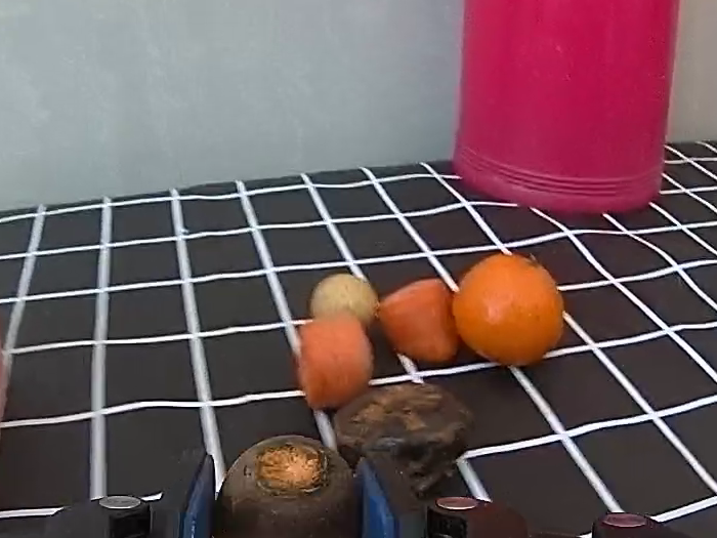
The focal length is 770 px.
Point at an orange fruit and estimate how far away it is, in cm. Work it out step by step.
Position in the image: (506, 305)
Edge pixels: (469, 271), (548, 350)
Size in the image = sqrt((548 - 469)^2 + (350 - 271)^2) = 112 px
True size: about 4.2 cm
Depth = focal length * true size / size in the image = 770 * 4.2 / 112 = 28.9 cm
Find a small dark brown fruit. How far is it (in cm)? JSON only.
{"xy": [290, 505], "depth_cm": 12.1}
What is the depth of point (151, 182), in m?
0.49
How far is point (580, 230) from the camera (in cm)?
39.2
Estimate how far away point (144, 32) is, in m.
0.45
